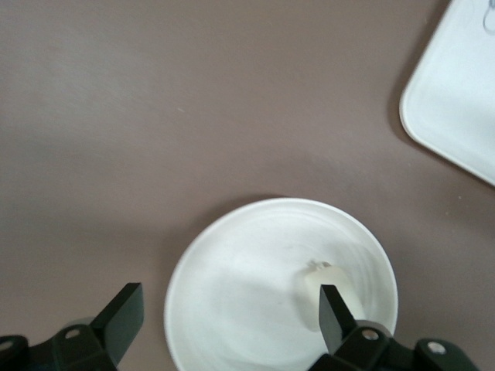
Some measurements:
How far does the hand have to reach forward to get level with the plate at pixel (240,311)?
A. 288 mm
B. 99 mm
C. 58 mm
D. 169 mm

B

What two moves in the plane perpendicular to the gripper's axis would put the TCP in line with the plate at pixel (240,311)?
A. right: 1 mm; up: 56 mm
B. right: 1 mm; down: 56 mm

B

